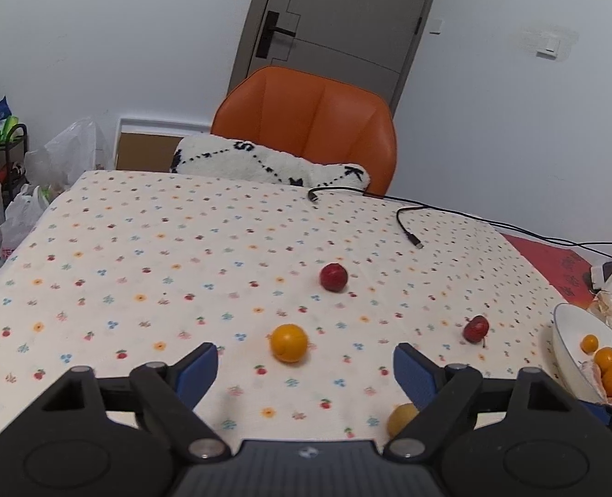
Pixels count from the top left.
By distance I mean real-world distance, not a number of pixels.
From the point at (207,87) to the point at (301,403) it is 1571 millimeters.
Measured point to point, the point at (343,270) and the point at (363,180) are 564 millimeters apart.
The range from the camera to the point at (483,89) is 1171 millimeters.
